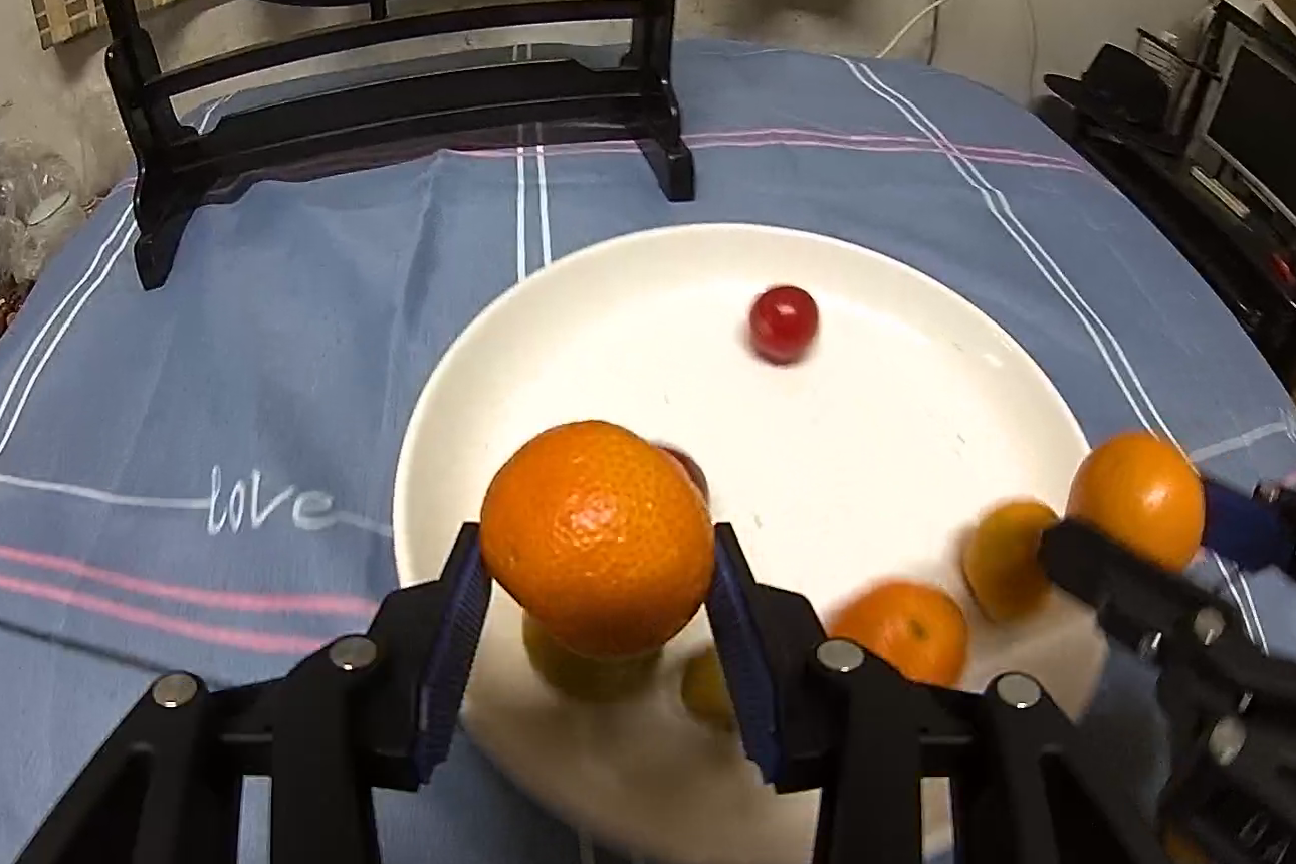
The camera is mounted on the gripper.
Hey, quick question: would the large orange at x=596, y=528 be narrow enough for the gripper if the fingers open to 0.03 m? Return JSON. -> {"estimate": false}
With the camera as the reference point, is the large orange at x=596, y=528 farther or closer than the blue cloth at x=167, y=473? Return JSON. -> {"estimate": "closer"}
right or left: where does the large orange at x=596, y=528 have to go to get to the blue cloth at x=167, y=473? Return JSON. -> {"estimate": "left"}
